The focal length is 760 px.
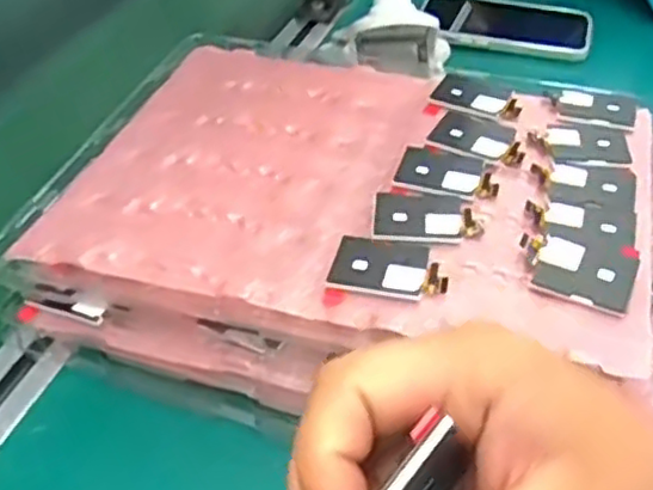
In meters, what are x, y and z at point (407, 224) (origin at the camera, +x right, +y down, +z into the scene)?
(0.043, -0.011, 0.399)

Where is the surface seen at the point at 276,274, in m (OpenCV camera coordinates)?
(-0.025, 0.015, 0.386)

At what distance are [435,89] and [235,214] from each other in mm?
166

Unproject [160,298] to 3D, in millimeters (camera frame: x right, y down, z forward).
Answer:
(-82, 26, 383)

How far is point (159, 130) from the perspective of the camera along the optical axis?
482mm

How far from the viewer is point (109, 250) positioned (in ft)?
1.306

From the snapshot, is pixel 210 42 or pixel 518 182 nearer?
pixel 518 182

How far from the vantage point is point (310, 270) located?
0.382m

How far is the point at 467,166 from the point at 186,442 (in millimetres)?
213

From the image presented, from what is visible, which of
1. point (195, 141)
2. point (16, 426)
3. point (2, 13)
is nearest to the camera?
point (16, 426)

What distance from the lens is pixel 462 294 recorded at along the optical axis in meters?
0.367

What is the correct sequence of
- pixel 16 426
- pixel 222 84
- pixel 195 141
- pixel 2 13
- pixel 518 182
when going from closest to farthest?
1. pixel 16 426
2. pixel 518 182
3. pixel 195 141
4. pixel 222 84
5. pixel 2 13

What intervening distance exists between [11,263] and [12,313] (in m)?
0.028

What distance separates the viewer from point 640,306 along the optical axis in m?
0.356

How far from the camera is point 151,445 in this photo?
0.376 metres

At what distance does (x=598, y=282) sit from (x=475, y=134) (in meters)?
0.133

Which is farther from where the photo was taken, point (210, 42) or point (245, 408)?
point (210, 42)

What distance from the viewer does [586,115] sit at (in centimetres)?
47.1

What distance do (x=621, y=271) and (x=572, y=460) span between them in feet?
0.675

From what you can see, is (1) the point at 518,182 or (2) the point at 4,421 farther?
(1) the point at 518,182

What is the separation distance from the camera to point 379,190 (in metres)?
0.424

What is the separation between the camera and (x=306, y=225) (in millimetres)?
411

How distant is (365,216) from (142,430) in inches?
6.12
